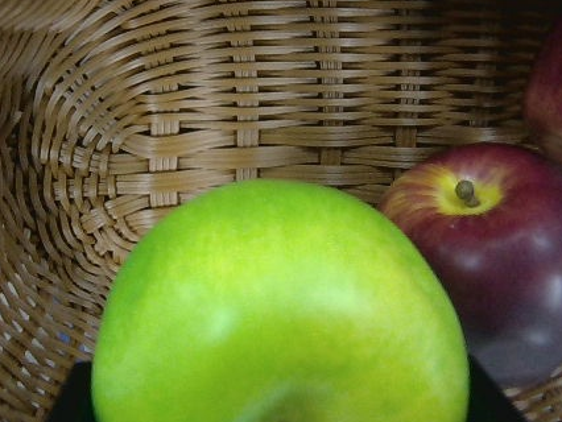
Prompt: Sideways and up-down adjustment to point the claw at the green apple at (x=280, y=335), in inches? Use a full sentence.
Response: The planar move that aligns the end effector with the green apple at (x=280, y=335) is 0 inches to the right and 1 inch up.

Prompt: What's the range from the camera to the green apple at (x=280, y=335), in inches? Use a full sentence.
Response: From the lens, the green apple at (x=280, y=335) is about 5 inches away.

